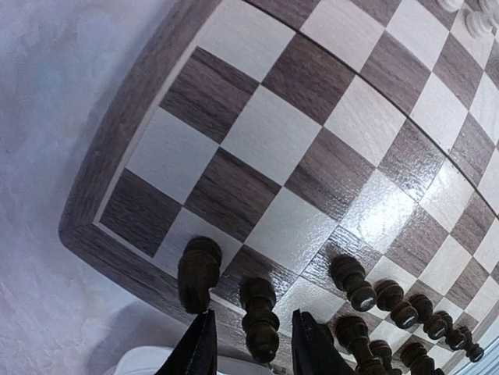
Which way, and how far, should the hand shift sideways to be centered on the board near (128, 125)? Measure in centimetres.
5.3 cm to the left

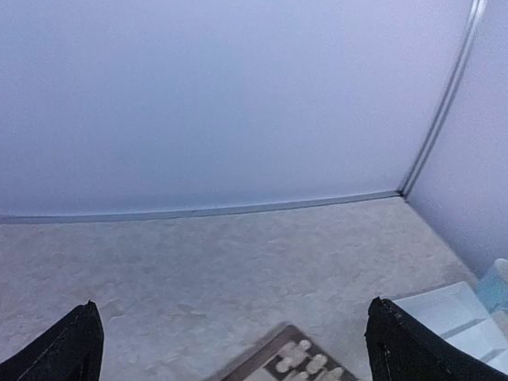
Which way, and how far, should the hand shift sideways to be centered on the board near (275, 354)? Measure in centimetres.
6.2 cm to the right

